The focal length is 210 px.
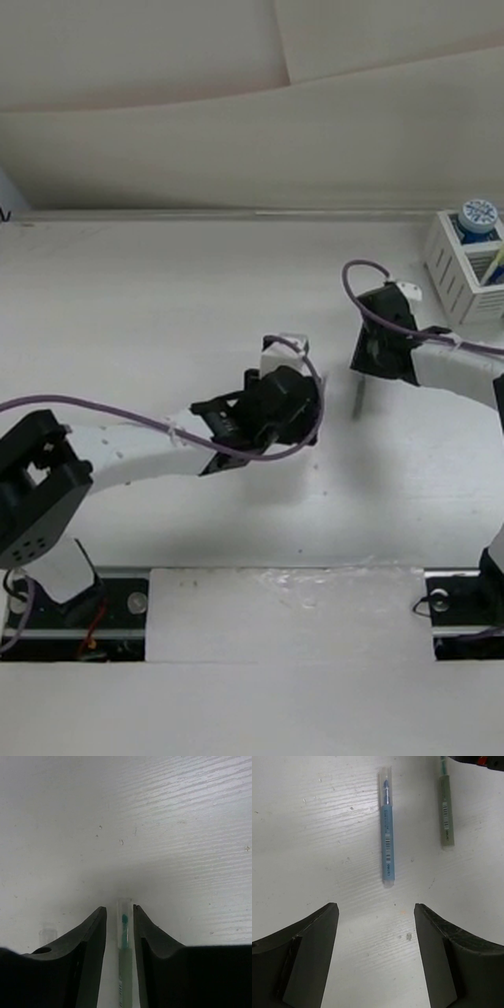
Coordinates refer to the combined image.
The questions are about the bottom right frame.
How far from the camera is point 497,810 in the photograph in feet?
0.793

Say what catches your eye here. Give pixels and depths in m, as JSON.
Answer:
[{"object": "light-blue stick", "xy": [387, 829], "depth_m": 0.212}, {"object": "pale greenish stick", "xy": [446, 813], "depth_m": 0.227}]

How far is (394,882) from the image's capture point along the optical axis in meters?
0.218

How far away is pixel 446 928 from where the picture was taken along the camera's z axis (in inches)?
3.63

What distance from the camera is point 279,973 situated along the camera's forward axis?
68 mm

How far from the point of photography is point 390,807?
0.211 meters

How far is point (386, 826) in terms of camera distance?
212mm

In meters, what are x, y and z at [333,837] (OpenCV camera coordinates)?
(-0.044, -0.044, 0.204)

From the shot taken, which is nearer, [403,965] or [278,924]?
[278,924]

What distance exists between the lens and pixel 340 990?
0.209 metres

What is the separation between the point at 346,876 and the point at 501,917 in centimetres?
19.6

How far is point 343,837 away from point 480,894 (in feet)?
0.559

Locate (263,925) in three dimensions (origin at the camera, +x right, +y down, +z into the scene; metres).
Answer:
(-0.107, 0.041, 0.193)

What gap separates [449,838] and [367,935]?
0.459ft

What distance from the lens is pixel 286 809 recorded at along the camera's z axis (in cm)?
19.5

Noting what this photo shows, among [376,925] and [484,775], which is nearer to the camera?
[376,925]

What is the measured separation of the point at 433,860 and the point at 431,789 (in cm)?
7.8

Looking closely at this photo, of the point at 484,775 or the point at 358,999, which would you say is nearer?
the point at 358,999
